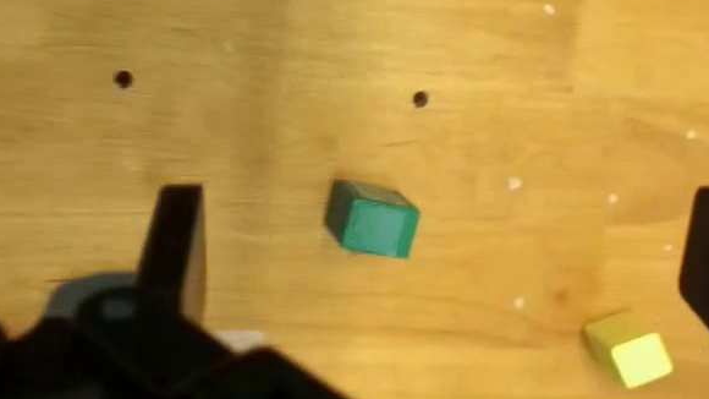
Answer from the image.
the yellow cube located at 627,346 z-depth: 20.5 in.
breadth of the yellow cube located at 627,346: 1.5 in.
